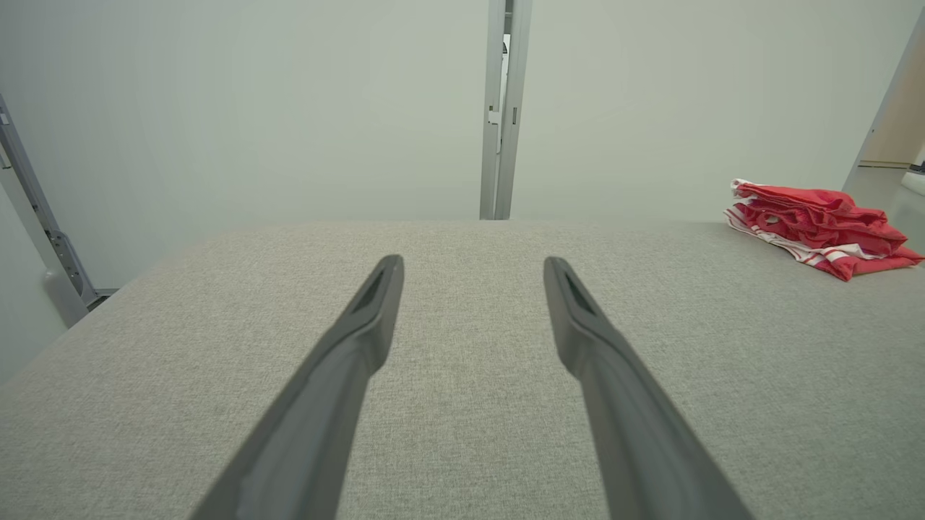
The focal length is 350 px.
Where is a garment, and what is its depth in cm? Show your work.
Pixel: (820, 227)
Edges: (809, 265), (840, 192)
Size in pixels = √((840 - 809)² + (265 - 192)²) = 79 px
True size ≈ 9.6 cm
Depth = focal length · true size / size in pixels = 350 · 9.6 / 79 = 42.5 cm
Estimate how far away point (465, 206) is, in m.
0.861
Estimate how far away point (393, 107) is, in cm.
74.3
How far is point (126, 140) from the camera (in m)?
0.717
